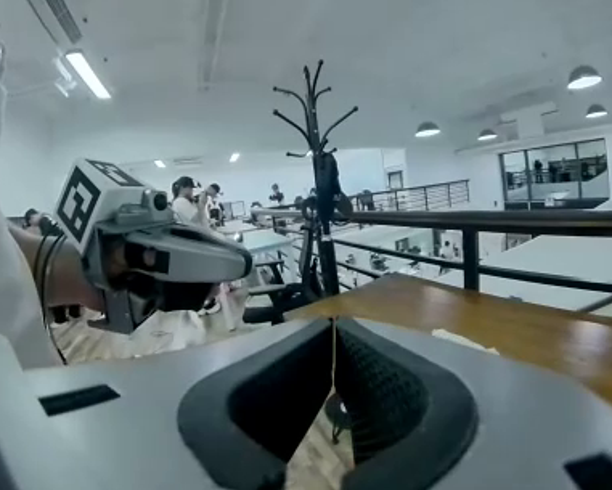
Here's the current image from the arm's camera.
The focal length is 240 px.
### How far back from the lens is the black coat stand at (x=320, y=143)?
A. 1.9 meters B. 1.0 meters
B

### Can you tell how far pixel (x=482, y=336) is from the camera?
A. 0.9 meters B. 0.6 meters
B

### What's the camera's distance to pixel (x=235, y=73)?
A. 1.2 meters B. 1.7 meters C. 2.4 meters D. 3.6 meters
D

